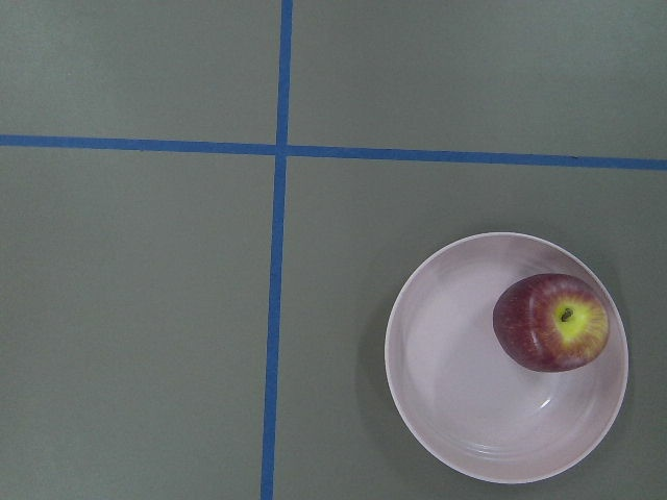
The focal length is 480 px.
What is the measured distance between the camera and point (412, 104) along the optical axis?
44.6cm

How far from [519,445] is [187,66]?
1.451 feet

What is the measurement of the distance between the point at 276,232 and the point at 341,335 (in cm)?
10.7

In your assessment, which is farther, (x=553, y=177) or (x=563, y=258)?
(x=553, y=177)

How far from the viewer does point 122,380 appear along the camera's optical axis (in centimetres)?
40.8

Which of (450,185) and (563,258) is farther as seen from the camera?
(450,185)

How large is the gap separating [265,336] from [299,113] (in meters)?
0.204

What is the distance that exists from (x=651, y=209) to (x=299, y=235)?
322 mm

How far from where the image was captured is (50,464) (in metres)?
0.398

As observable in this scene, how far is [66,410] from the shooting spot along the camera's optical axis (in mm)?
403

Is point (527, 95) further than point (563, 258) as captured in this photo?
Yes

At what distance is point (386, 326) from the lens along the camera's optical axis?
42.1cm

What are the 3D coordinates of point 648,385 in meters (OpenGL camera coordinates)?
(0.276, -0.117, -0.421)

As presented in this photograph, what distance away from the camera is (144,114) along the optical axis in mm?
436

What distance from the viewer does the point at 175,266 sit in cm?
42.1

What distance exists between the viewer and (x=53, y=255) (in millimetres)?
419

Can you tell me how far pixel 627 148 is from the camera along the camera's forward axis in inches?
17.62

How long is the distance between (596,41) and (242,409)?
1.546 ft

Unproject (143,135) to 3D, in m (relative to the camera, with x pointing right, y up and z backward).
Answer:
(-0.171, 0.104, -0.434)

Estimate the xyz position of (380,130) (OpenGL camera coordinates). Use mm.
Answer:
(43, 111, -442)

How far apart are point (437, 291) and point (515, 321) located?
7.5 cm
